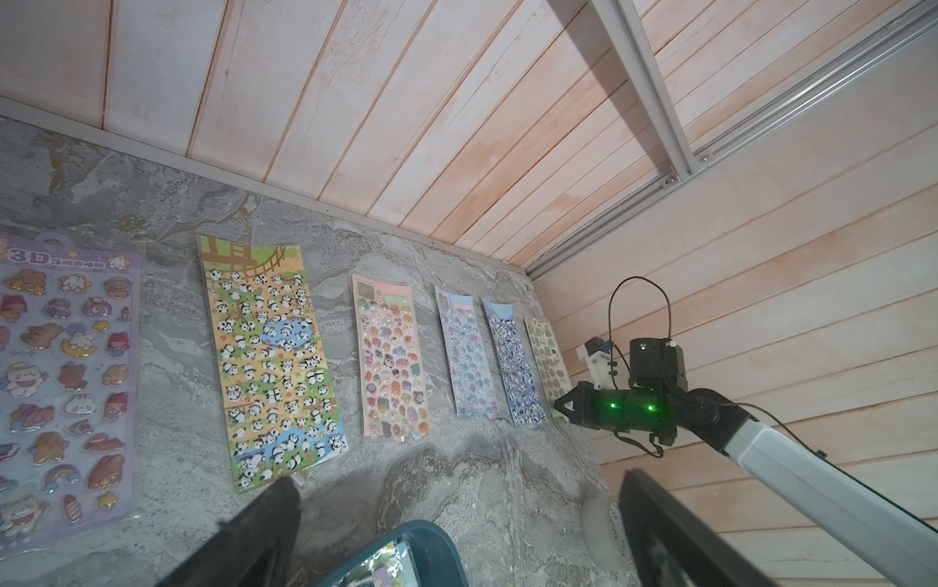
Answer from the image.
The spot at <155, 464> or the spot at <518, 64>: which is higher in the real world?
The spot at <518, 64> is higher.
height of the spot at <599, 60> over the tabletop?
Its height is 12.9 inches.
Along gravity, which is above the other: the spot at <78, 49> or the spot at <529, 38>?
The spot at <529, 38> is higher.
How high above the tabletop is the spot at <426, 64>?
Its height is 7.8 inches.
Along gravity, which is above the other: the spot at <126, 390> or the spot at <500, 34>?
It's the spot at <500, 34>.
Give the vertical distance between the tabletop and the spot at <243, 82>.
It's 3.4 inches up.
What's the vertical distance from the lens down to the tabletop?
The camera is at 12.9 inches.
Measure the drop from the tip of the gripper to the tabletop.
The drop is 9.9 inches.
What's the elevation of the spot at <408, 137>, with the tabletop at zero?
It's 4.7 inches up.
